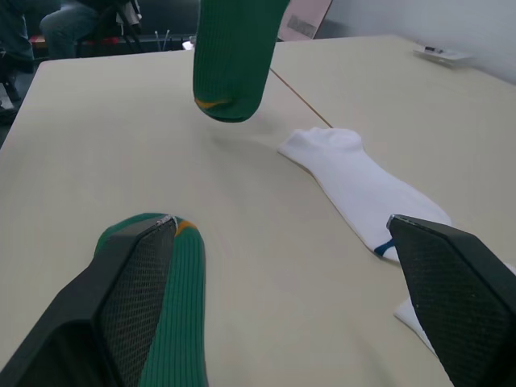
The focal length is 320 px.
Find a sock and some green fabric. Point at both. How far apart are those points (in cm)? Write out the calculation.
Sock: at (237, 32), depth: about 29.1 cm
Green fabric: at (174, 364), depth: about 17.5 cm
Offset in the image plane: about 24.7 cm
Depth offset = 29.1 - 17.5 = 11.6 cm
Distance = sqrt(offset in the image plane^2 + depth offset^2) = sqrt(24.7^2 + 11.6^2) = 27.3 cm
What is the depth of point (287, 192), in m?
0.31
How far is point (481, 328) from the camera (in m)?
0.06
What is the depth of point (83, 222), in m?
0.26
